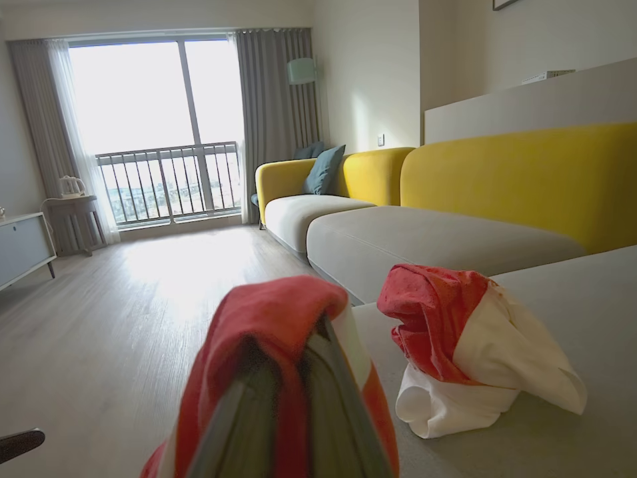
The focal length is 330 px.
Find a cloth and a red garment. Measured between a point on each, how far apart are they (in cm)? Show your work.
Cloth: pixel (485, 355), depth ≈ 29.4 cm
Red garment: pixel (432, 297), depth ≈ 31.5 cm
Difference across the image ≈ 6.3 cm
Depth difference = 31.5 - 29.4 = 2.1 cm
Total distance = √(difference across the image² + depth difference²) = √(6.3² + 2.1²) = 6.6 cm
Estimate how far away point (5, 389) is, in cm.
113.9
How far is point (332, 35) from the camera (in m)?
3.184
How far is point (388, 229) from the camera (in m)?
1.240
